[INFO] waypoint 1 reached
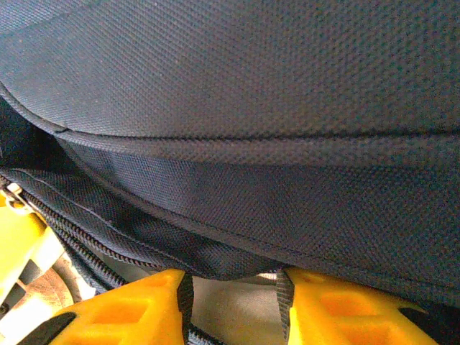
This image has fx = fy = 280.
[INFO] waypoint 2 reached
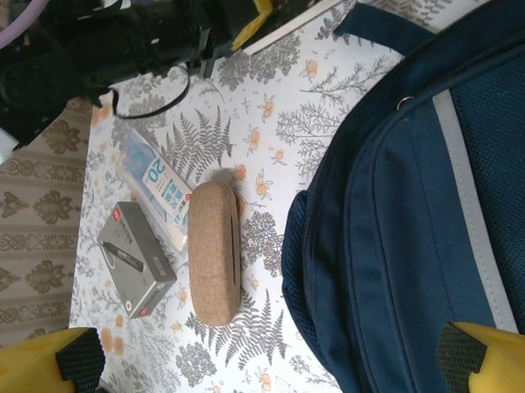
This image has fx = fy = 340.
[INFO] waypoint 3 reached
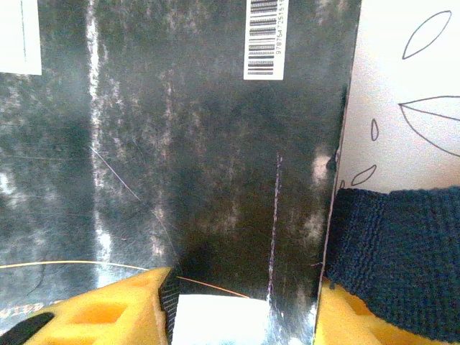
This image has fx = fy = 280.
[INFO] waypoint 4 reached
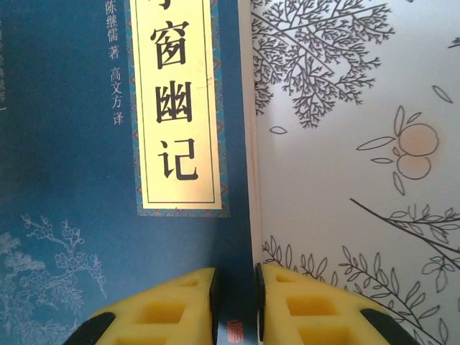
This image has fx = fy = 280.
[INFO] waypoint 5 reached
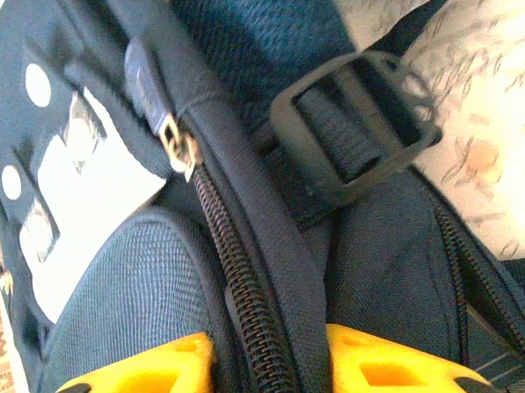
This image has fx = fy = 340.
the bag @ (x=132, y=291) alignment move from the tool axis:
left: 44 mm and up: 2 mm
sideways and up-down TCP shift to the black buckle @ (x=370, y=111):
right: 27 mm and up: 57 mm
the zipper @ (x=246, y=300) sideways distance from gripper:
left: 5 mm
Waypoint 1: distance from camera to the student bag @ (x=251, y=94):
52 mm
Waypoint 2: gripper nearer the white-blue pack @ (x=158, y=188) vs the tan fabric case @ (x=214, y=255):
the tan fabric case
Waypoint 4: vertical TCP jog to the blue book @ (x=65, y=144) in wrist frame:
up: 35 mm
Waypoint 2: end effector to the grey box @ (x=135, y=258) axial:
323 mm
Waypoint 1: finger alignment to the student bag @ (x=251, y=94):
right: 2 mm and up: 63 mm
